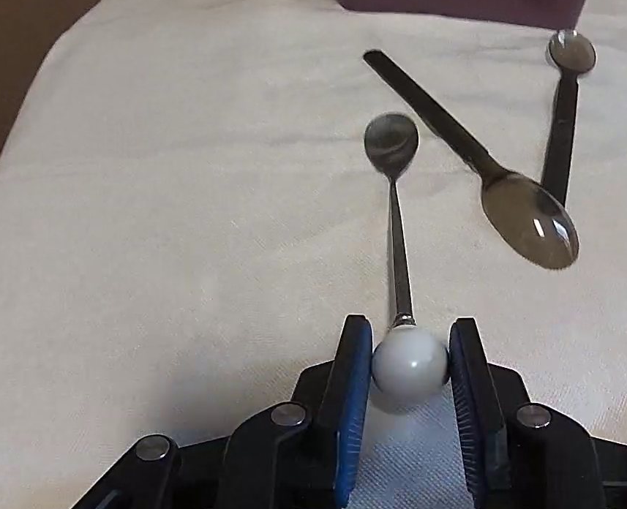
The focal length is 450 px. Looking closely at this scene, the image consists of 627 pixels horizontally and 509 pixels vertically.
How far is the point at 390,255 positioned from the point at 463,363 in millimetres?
75

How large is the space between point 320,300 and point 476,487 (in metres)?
0.096

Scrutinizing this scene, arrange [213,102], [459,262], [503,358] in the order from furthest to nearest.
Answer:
[213,102] → [459,262] → [503,358]

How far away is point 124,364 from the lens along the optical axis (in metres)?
0.147

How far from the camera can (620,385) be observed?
125 millimetres

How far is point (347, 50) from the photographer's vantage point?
9.76 inches

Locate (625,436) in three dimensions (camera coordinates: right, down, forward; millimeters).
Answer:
(99, 64, 114)

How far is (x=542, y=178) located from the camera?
180 mm

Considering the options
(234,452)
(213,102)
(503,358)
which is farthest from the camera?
(213,102)

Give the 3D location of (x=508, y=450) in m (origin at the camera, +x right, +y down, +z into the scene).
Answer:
(0.032, 0.035, 0.068)

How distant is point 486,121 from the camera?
20.5 centimetres

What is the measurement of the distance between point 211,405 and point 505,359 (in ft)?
0.320

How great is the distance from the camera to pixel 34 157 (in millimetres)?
218

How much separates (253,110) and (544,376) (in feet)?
0.590

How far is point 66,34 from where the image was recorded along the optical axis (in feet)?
1.011

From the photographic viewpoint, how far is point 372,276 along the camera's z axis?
161mm

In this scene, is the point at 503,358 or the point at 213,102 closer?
the point at 503,358

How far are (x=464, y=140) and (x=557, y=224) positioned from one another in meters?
0.060

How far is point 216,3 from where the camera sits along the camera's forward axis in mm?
302

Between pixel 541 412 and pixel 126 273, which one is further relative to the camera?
pixel 126 273

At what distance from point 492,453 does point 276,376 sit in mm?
86

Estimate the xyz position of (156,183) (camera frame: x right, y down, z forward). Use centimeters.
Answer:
(-7.2, -3.0, 19.6)
